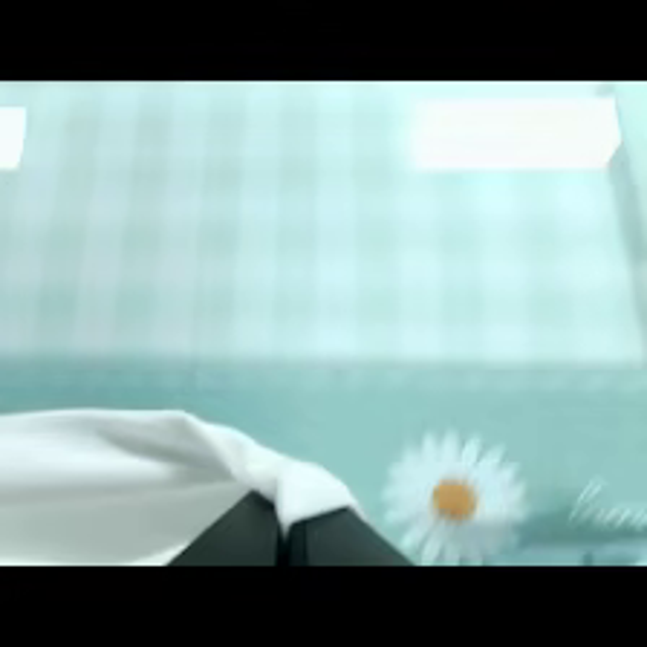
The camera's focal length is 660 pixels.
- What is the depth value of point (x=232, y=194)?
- I'd estimate 67.8 centimetres.
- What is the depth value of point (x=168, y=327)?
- I'd estimate 63.6 centimetres.
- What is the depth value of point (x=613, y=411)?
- I'd estimate 58.6 centimetres.
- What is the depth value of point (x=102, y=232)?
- I'd estimate 67.1 centimetres.
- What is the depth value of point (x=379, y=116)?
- I'd estimate 69.7 centimetres.
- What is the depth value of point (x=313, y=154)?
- I'd estimate 68.8 centimetres.
